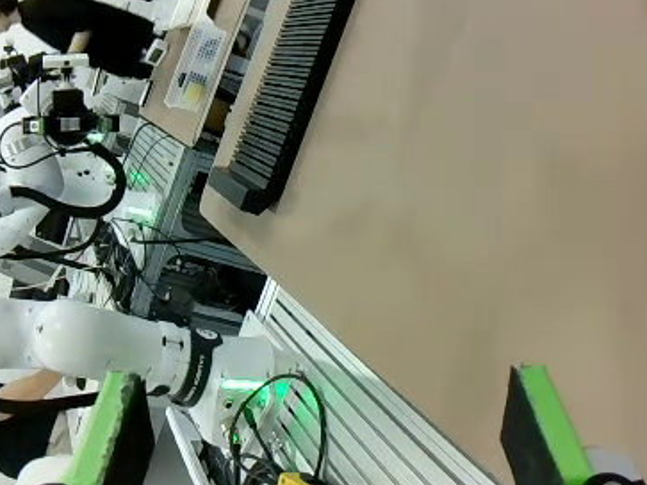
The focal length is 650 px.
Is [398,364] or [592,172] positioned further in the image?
[398,364]

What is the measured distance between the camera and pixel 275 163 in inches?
32.83

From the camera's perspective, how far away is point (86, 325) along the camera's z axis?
862 millimetres

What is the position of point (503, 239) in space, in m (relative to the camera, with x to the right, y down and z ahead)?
(0.139, -0.001, 0.482)

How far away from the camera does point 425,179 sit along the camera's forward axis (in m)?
0.59

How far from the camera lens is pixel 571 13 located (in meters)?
0.47

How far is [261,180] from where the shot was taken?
850 mm

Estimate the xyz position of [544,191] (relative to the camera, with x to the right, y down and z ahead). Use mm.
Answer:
(164, -36, 456)

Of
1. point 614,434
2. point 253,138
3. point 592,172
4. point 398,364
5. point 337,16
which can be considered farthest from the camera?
point 253,138

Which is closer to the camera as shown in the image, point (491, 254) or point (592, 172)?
point (592, 172)

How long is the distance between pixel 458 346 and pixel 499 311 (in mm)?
47

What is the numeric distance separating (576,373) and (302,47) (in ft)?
2.05

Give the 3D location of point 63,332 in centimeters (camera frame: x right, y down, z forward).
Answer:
(-36.1, 12.9, 83.9)

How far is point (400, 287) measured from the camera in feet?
1.90

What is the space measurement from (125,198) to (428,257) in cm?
163.8

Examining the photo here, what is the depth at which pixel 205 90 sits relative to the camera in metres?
1.89

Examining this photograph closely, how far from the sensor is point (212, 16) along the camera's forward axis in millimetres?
2093

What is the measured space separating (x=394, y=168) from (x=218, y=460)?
0.70m

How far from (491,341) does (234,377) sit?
0.60m

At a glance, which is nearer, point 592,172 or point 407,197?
point 592,172

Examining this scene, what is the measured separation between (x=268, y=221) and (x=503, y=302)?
45.3cm

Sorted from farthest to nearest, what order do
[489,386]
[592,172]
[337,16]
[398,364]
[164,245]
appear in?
[164,245] > [337,16] > [398,364] > [489,386] > [592,172]

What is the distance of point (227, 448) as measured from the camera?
1.01m
